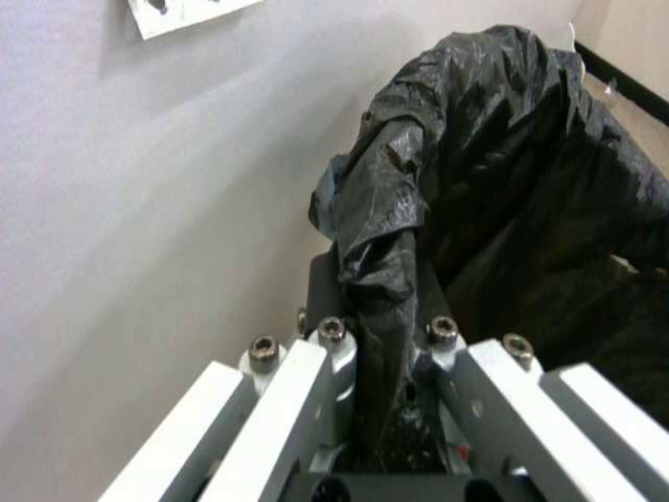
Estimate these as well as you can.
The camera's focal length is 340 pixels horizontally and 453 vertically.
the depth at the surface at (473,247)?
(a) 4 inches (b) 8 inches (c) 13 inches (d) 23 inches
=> (b)
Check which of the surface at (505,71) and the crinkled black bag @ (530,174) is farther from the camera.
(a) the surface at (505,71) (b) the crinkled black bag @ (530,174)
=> (b)
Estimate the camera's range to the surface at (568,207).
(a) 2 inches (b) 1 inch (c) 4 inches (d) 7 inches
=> (d)
